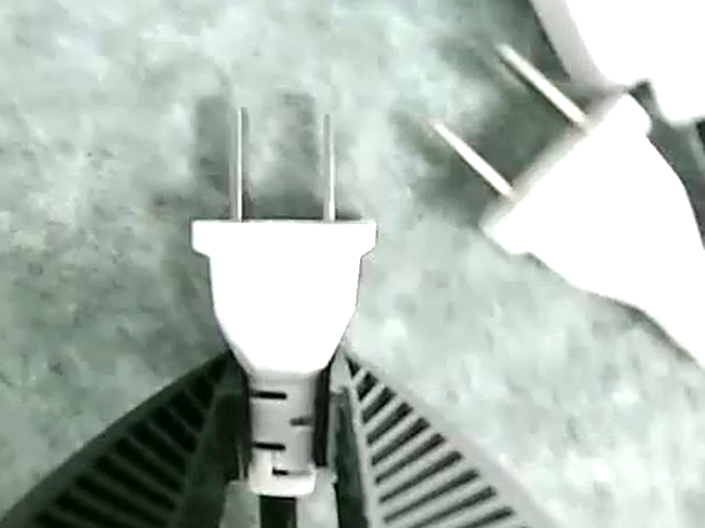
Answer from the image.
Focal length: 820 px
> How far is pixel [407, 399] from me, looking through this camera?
3.8 inches from the camera.
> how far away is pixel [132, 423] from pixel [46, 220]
Roughly 1.0 inches.
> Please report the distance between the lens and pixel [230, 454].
It's 4.0 inches away.
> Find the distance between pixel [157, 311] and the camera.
Looks like 3.9 inches.
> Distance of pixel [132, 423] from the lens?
Estimated at 3.8 inches.
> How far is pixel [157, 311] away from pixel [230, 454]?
roughly 0.8 inches
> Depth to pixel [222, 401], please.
Around 3.8 inches.
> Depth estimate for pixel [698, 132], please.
Estimated at 3.6 inches.
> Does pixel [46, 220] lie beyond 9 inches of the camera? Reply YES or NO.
NO
